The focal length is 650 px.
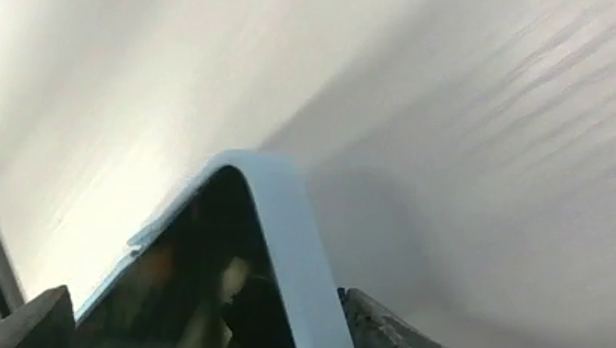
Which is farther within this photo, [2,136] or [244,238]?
[2,136]

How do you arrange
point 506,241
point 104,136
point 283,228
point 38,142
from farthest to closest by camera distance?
point 38,142 → point 104,136 → point 506,241 → point 283,228

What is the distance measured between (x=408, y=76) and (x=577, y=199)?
0.142ft

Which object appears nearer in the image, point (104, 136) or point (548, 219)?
point (548, 219)

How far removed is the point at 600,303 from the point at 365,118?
0.062 m

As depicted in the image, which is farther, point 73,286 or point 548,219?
point 73,286

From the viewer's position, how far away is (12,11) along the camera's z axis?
24.5 cm

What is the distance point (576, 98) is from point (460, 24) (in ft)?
0.091

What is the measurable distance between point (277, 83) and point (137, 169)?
0.061 m

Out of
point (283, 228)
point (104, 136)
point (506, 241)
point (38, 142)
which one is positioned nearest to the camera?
point (283, 228)

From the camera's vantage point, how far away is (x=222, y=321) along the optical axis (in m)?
0.126

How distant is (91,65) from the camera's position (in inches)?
8.53

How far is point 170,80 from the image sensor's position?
194mm

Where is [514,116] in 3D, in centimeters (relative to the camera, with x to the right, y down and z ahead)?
(4.0, -1.1, 13.7)

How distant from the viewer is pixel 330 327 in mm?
108

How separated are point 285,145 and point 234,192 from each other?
4.9 centimetres

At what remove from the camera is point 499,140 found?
13.9cm

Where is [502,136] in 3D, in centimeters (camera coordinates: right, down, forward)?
(3.8, -0.7, 13.9)

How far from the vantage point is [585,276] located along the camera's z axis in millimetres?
130

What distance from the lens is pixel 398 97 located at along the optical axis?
0.151 m

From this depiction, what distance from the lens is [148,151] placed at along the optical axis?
201mm

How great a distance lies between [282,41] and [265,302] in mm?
78

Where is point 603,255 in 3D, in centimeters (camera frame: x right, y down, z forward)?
(5.4, 1.5, 12.8)
